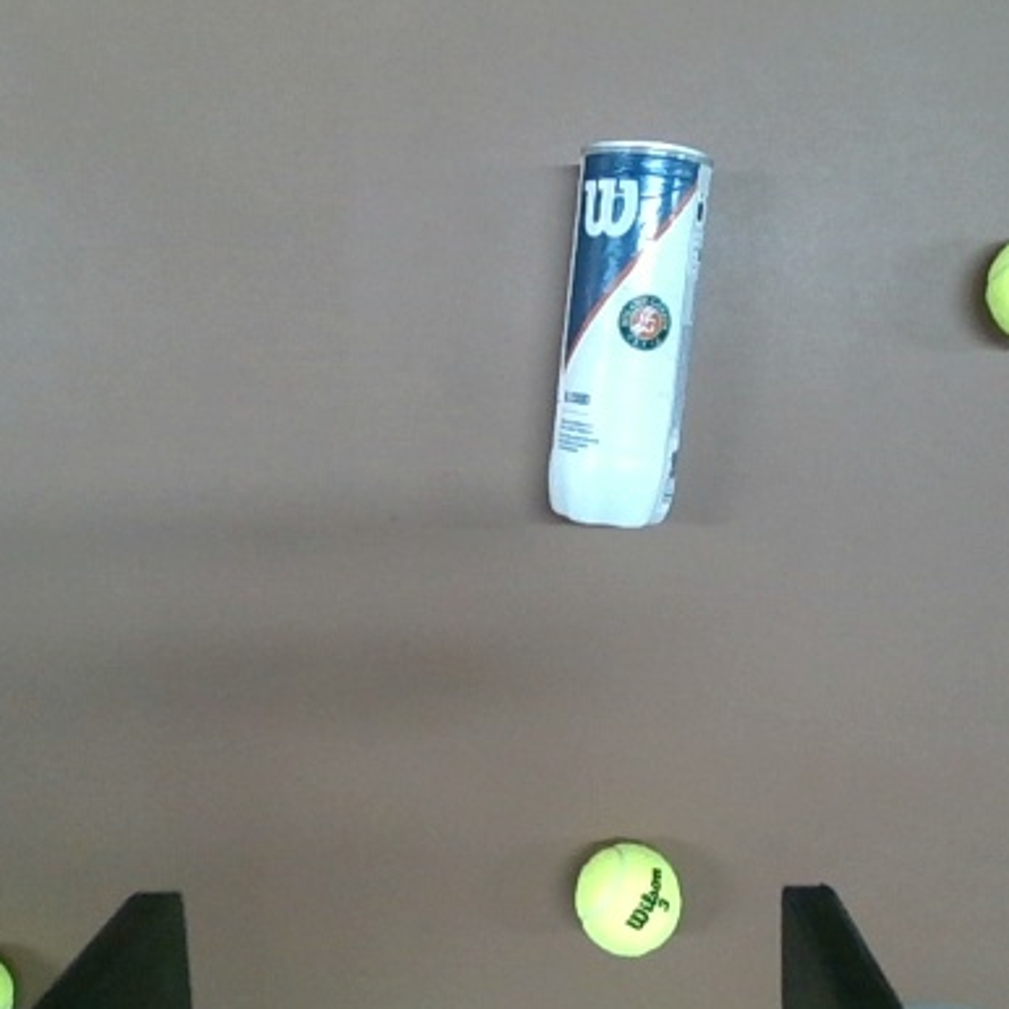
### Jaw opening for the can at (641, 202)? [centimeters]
Just about 7.0 centimeters.

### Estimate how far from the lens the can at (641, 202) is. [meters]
Looks like 0.542 meters.

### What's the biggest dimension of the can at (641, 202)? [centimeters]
I'd guess 20.8 centimeters.

